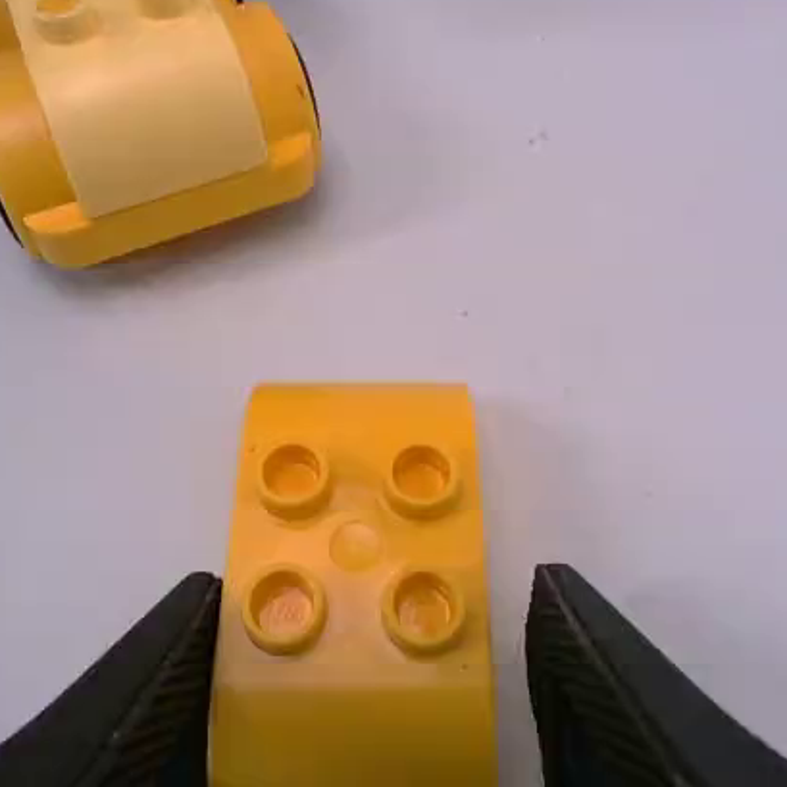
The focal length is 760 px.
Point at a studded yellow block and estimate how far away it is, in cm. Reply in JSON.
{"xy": [351, 676], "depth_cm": 8.4}
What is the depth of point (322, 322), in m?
0.140
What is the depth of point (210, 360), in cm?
13.5
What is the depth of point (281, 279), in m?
0.145
